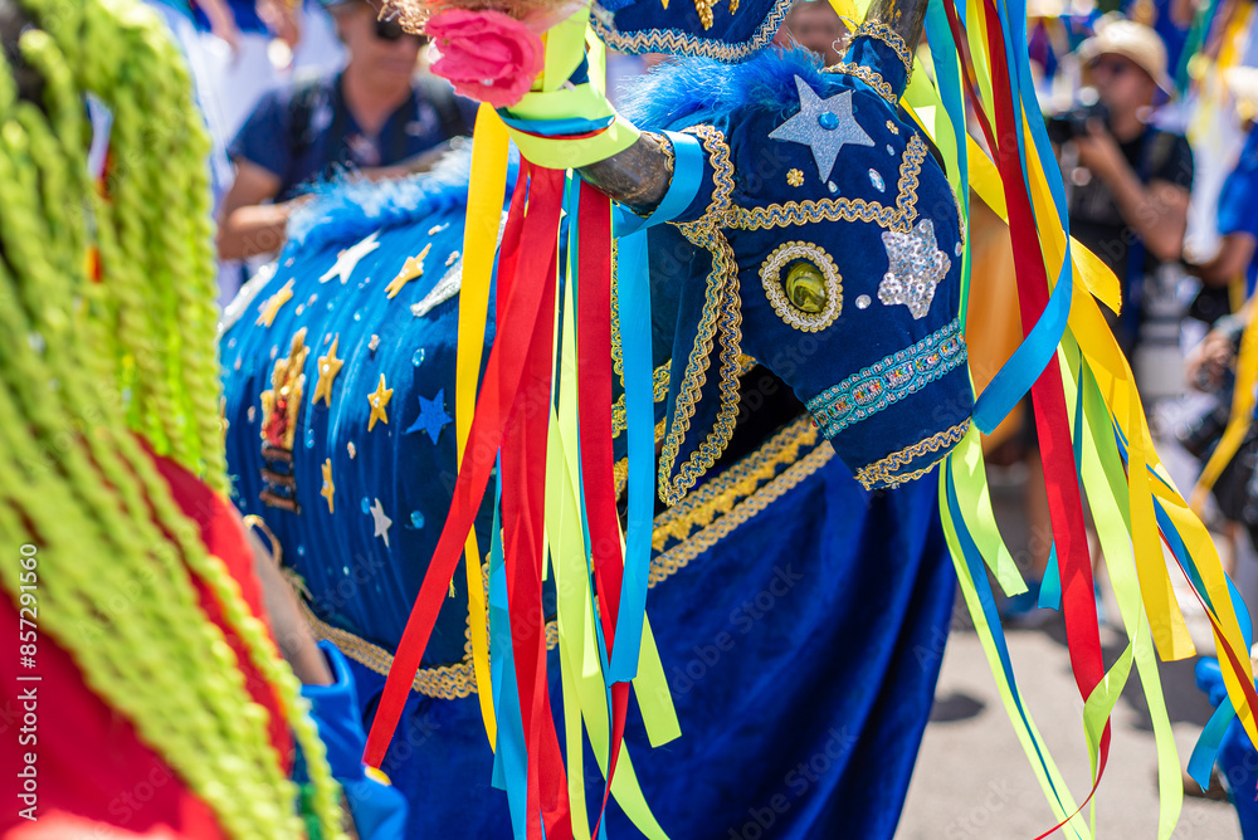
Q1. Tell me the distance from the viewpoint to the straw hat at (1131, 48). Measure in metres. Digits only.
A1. 4.0

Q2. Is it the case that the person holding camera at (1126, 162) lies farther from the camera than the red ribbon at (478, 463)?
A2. yep

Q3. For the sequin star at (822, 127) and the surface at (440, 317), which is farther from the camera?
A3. surface at (440, 317)

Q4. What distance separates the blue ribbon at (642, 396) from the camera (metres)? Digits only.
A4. 1.7

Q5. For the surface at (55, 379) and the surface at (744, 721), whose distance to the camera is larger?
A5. surface at (744, 721)

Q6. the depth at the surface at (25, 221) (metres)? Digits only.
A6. 1.2

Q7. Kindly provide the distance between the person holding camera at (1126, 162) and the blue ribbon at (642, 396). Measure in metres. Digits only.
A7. 2.6

